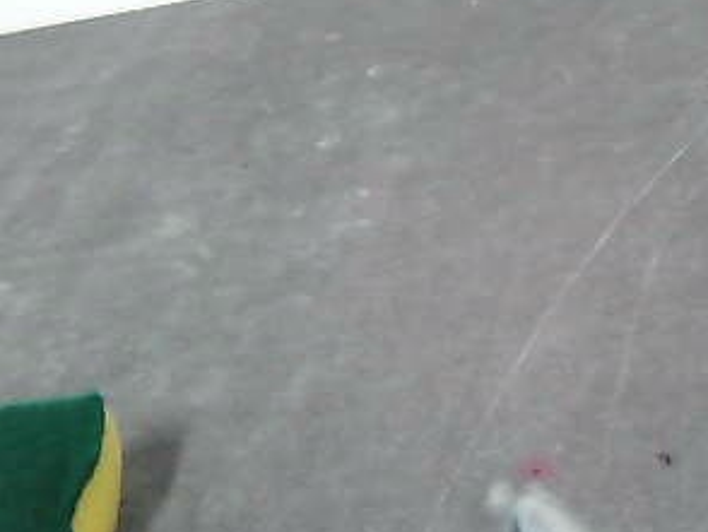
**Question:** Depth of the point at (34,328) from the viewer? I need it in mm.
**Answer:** 446 mm

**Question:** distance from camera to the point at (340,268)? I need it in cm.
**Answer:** 42.6 cm

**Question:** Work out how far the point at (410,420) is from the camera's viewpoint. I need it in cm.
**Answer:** 33.7 cm

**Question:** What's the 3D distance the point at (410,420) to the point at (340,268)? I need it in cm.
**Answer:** 10.3 cm

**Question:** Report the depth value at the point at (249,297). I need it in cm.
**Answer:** 42.5 cm

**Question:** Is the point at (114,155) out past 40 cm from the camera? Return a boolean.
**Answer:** true

